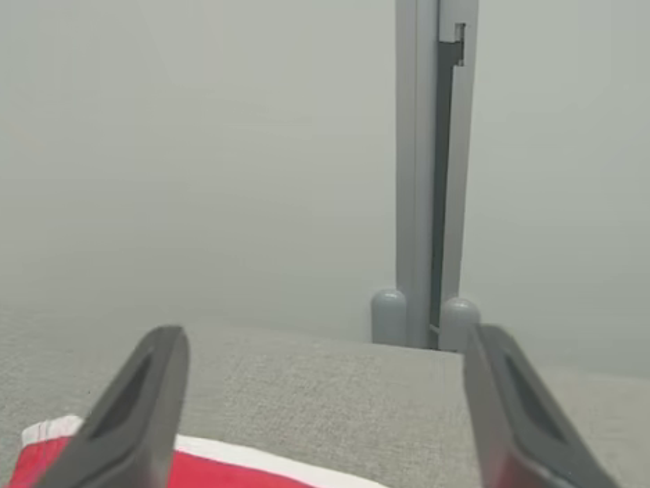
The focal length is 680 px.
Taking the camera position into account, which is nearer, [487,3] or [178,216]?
[487,3]

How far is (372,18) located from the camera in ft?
1.985

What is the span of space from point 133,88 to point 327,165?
0.704 feet

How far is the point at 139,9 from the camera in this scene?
0.664 meters

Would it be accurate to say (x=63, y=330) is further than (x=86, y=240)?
No

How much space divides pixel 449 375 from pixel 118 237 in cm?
52.9

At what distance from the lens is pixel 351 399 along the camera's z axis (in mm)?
333

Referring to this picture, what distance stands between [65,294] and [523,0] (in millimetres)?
609

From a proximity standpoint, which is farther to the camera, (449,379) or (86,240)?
(86,240)

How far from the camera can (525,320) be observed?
67.3 centimetres

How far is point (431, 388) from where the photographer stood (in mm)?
341

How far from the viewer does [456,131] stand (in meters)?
0.623

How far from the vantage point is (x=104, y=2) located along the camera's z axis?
2.199 ft

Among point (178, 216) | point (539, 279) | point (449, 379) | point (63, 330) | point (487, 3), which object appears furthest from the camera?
point (178, 216)

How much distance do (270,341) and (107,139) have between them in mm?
427

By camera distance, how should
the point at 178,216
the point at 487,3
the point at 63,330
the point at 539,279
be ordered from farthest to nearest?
the point at 178,216 > the point at 539,279 > the point at 487,3 > the point at 63,330

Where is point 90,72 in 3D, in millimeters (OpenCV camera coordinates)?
(-240, -175, 705)

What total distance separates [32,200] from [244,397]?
1.858ft

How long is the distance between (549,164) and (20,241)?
61.5 centimetres

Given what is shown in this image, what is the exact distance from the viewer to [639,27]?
0.546m

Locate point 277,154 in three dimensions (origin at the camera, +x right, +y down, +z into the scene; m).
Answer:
(-0.047, -0.088, 0.681)

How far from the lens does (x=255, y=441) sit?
296 millimetres

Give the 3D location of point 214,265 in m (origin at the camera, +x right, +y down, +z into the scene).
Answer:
(-0.123, 0.024, 0.757)
